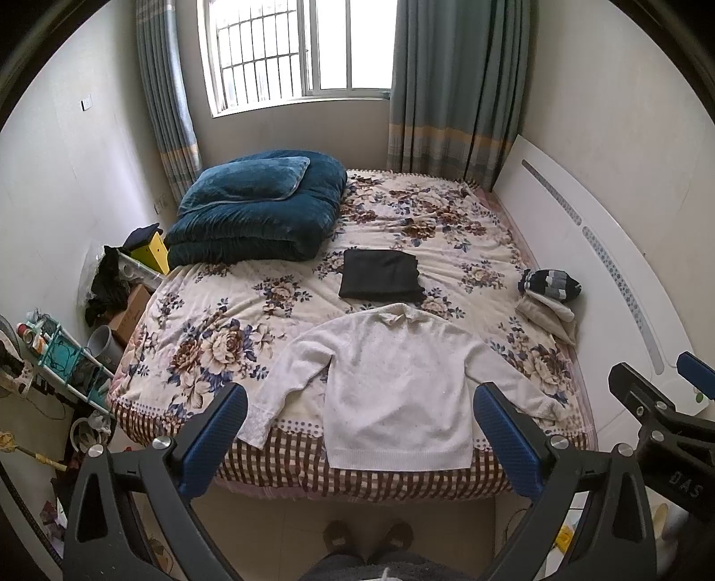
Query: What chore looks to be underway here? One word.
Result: Folding
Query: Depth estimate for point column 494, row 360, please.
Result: 34.6 in.
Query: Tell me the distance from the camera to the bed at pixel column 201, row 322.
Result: 38.2 in.
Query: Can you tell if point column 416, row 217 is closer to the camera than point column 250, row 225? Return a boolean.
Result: False
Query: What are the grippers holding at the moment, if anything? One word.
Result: Nothing
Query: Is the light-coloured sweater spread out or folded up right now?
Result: The sweater is spread out flat on the bed.
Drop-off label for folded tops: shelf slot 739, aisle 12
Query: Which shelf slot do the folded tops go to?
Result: The folded tops go to shelf slot 739.
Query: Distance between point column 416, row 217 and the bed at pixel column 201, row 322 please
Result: 45.3 in.
